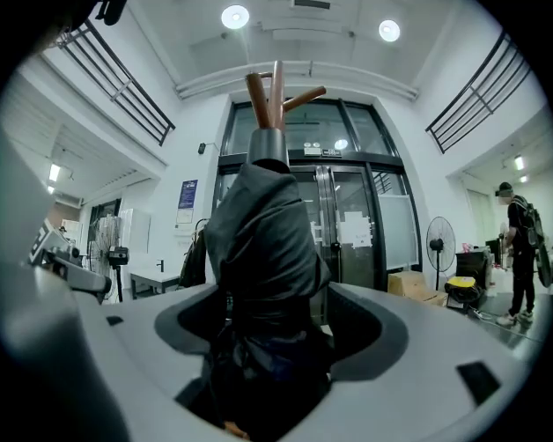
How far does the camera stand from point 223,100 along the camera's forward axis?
2075mm

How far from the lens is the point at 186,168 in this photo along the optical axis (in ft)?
5.875

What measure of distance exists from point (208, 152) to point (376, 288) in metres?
3.297

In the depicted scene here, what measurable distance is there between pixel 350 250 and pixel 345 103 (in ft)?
10.810

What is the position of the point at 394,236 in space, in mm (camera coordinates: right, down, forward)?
(1878, 248, 1701)

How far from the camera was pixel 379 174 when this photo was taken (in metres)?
1.965

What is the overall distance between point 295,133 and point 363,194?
1644 millimetres

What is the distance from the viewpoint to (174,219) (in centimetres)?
164.3

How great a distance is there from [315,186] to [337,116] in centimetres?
195.1

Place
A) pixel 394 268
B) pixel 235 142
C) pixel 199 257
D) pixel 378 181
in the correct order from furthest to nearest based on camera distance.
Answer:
pixel 235 142
pixel 378 181
pixel 394 268
pixel 199 257

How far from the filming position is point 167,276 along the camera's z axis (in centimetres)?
128.0

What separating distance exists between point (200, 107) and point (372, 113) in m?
3.961

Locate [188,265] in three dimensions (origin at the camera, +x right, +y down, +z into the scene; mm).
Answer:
(-1052, 533, 1369)

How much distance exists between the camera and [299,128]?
2.268 metres

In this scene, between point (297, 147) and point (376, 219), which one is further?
point (297, 147)

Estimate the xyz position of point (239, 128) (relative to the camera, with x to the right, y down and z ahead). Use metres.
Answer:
(-0.770, -1.921, 2.361)

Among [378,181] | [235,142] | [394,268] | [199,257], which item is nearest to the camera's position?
[199,257]

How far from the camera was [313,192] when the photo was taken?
1.914m

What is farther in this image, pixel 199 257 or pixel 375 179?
pixel 375 179

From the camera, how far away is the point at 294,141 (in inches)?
86.90

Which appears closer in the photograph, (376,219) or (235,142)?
(376,219)

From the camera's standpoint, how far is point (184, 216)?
1634 millimetres

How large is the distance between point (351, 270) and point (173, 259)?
98.90 inches
